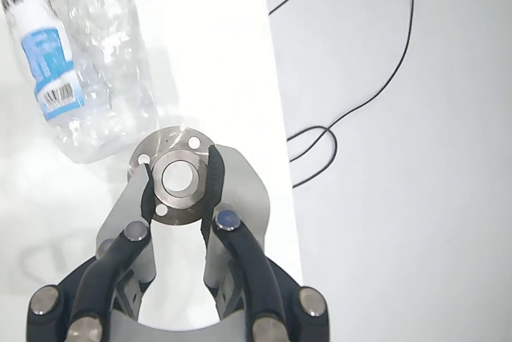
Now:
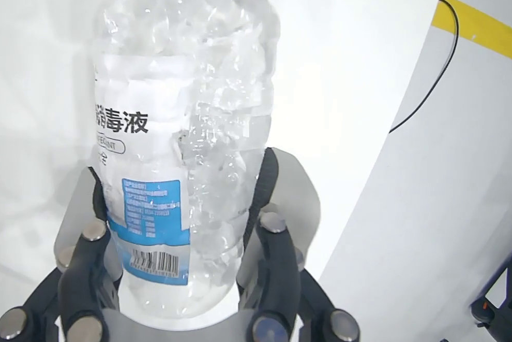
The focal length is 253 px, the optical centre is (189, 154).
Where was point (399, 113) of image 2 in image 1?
[390, 59]
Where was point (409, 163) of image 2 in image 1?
[430, 103]
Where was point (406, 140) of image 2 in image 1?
[412, 81]
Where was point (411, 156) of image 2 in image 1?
[428, 95]
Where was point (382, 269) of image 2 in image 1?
[464, 229]
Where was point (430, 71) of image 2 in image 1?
[399, 10]
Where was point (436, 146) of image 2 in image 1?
[448, 76]
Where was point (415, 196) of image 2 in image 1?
[455, 135]
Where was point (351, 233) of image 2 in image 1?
[407, 198]
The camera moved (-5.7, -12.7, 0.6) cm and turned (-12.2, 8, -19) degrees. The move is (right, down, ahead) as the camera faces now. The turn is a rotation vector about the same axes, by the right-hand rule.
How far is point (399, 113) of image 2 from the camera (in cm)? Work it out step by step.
In image 1: (390, 59)
Lens distortion: too large to triangulate
Depth by eye ≈ 80.6 cm
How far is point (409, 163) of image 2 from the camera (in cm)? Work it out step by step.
In image 1: (430, 103)
Lens distortion: too large to triangulate
Depth by eye ≈ 89.0 cm
